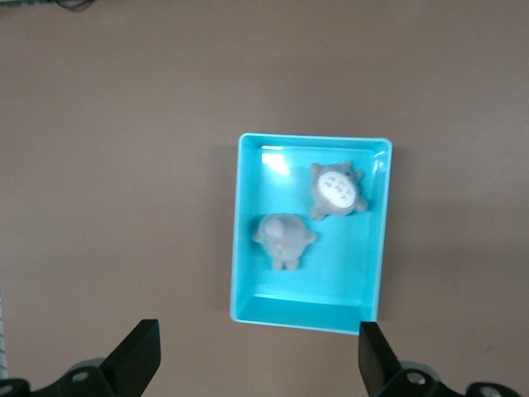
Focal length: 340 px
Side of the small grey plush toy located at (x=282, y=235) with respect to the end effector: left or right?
Right

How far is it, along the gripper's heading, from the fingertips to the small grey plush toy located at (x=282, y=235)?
About 41.6 cm

